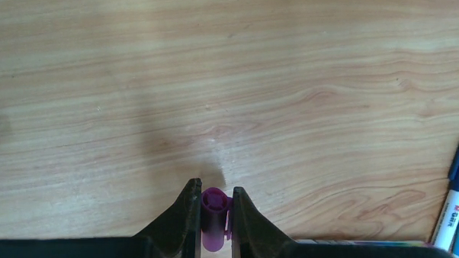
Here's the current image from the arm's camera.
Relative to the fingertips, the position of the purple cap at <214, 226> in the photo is lower.
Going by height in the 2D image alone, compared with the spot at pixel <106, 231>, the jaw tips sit higher.
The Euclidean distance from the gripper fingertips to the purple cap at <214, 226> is 0.9 inches.
